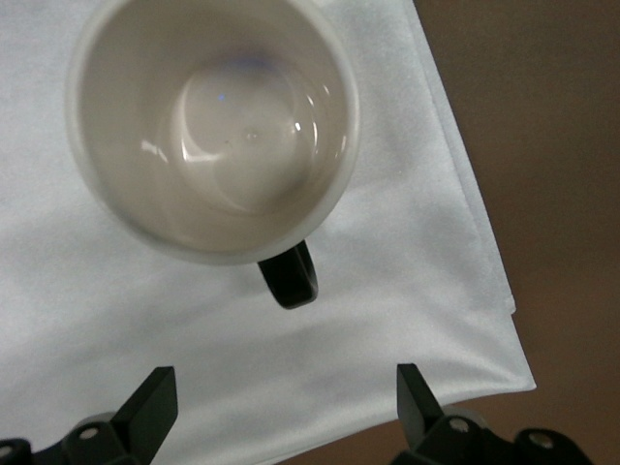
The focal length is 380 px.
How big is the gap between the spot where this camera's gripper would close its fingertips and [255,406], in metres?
0.082

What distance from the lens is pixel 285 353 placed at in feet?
0.731

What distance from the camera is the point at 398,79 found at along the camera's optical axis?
0.193 meters

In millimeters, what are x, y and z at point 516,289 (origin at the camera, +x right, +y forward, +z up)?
(124, 226, -33)

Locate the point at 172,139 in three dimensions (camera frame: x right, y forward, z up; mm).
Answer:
(-75, 200, 51)

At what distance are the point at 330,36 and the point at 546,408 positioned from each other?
0.259m

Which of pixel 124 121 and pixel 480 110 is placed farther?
pixel 480 110

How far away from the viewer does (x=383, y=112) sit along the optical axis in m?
0.197

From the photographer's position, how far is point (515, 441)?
9.9 centimetres

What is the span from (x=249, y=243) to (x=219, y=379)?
126mm

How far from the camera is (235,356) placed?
22.3cm

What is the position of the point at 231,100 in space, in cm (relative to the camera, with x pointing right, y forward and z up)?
(-4.3, 19.7, 7.1)

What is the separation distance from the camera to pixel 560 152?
21.1 cm

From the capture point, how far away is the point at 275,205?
0.680ft

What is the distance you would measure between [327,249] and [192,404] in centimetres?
12.7

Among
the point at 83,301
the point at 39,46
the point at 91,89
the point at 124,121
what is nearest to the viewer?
the point at 91,89

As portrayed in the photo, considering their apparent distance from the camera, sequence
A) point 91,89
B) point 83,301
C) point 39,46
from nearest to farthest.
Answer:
point 91,89, point 39,46, point 83,301

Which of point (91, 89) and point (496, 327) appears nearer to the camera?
point (91, 89)

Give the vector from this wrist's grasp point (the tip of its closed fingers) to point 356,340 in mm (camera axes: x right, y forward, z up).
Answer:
(37, 57, -3)

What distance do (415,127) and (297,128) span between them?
2.45 inches

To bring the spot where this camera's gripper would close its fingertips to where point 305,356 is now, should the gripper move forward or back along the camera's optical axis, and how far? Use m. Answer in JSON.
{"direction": "forward", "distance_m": 0.059}

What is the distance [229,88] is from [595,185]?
0.702ft

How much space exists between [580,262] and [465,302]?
77mm

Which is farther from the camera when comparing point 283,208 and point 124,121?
point 283,208

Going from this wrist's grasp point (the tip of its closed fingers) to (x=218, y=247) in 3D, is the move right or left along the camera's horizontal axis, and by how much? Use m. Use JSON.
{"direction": "left", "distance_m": 0.023}

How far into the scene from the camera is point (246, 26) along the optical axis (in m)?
0.158

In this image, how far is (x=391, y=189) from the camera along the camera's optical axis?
206 mm
